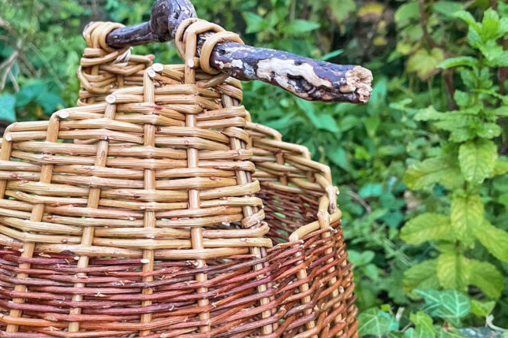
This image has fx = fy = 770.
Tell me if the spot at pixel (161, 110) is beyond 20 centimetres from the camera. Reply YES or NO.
YES

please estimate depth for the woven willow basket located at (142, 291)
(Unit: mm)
It's roughly 482 millimetres from the lens.

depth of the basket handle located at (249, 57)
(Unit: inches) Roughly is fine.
Close to 19 inches.

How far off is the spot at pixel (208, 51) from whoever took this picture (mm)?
It's 506 millimetres away.

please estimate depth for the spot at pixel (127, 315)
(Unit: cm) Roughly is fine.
Roughly 47 centimetres from the viewpoint.

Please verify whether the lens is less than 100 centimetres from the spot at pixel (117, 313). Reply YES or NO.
YES

